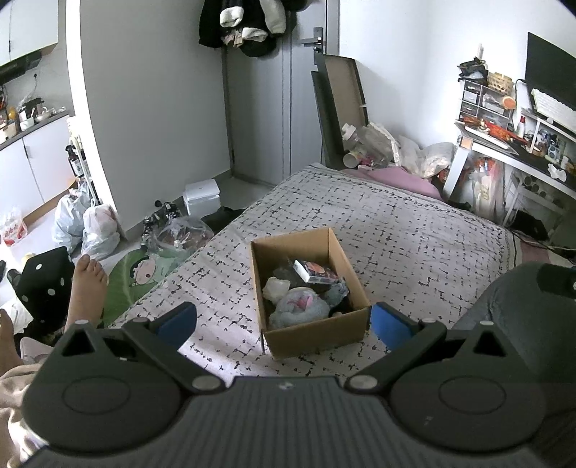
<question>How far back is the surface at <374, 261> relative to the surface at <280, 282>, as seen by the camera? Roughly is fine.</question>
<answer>about 0.11 m</answer>
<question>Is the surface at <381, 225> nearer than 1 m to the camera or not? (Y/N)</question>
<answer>Y</answer>
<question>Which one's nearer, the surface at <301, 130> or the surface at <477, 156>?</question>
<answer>the surface at <477, 156></answer>
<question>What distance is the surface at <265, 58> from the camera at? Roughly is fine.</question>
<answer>about 1.26 m</answer>
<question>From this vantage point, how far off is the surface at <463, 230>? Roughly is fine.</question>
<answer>about 0.62 m</answer>
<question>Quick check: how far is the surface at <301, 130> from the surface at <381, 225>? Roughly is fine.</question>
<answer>about 0.98 m</answer>
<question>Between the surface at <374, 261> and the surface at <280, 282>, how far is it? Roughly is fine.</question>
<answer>about 0.23 m</answer>
